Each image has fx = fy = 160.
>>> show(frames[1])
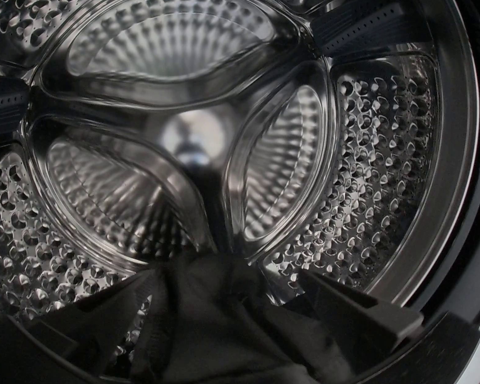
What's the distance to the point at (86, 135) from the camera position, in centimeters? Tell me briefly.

It's 13.4 centimeters away.

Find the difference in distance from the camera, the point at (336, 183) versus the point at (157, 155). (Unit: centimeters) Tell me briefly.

Roughly 10.5 centimeters.

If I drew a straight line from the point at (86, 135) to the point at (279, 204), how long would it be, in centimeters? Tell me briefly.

Close to 32.0 centimeters.

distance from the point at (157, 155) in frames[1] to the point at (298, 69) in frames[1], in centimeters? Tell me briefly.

About 24.7 centimeters.

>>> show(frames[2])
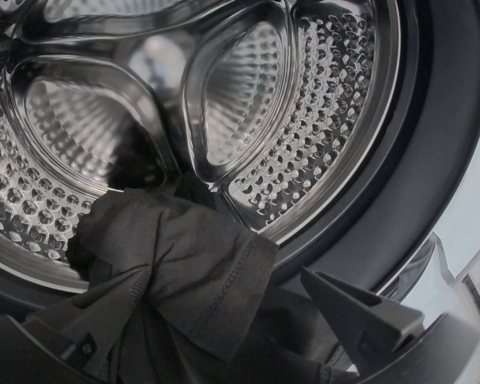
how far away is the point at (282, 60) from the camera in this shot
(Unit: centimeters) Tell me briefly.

Its depth is about 26.0 centimeters.

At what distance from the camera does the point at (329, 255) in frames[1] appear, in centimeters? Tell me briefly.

About 24.1 centimeters.

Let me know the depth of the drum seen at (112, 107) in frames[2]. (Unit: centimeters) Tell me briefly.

The drum seen at (112, 107) in frames[2] sits about 17.1 centimeters away.

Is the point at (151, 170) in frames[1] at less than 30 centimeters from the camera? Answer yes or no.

yes

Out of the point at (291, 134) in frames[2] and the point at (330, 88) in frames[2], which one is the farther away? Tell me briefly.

The point at (291, 134) in frames[2] is the more distant one.

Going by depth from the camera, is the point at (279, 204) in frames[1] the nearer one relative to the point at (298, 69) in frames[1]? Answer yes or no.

no

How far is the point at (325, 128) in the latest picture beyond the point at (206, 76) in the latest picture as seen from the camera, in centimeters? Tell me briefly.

About 3.9 centimeters further away.

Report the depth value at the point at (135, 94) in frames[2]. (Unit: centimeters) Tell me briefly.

About 17.1 centimeters.

